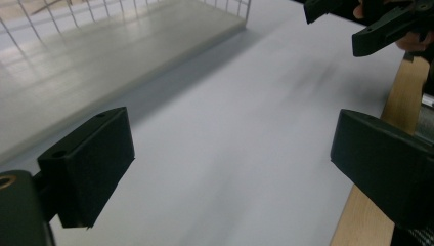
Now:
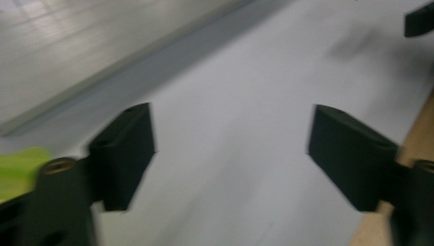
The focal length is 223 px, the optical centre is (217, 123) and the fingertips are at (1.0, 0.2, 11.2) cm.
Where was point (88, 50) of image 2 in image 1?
[63, 93]
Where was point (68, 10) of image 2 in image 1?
[43, 56]
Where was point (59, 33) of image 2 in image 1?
[33, 78]
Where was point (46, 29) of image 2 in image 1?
[19, 74]
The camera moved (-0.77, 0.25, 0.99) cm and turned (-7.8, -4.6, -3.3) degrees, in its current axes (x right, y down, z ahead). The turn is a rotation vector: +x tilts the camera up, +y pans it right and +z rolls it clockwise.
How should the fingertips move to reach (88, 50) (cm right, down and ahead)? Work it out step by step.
In image 1: (63, 93)
Lens distortion: small
With the camera's turn undone = (63, 93) rotated by (7.8, 4.6, 3.3) degrees = (87, 55)
Disparity in y = 55 - 50 = 5 px, too small to triangulate
Estimated depth: about 21.8 cm
Right of the camera = (x - centre x) * depth / focal length = (88 - 217) * 21.8 / 223 = -12.6 cm
Down from the camera = (y - centre y) * depth / focal length = (50 - 123) * 21.8 / 223 = -7.1 cm
From the fingertips = (right, down, depth) - fingertips = (-12.6, -7.1, 21.8) - (1.0, 0.2, 11.2) = (-13.6, -7.3, 10.6) cm
Would closing now pinch that exact spot? no
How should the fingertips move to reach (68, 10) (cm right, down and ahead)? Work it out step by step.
In image 1: (43, 56)
Lens distortion: small
With the camera's turn undone = (43, 56) rotated by (7.8, 4.6, 3.3) degrees = (67, 17)
Disparity in y = 17 - 10 = 7 px, too small to triangulate
Estimated depth: about 25.4 cm
Right of the camera: about -17.2 cm
Down from the camera: about -13.0 cm
From the fingertips = (right, down, depth) - fingertips = (-17.2, -13.0, 25.4) - (1.0, 0.2, 11.2) = (-18.2, -13.2, 14.2) cm
Would closing now pinch that exact spot? no
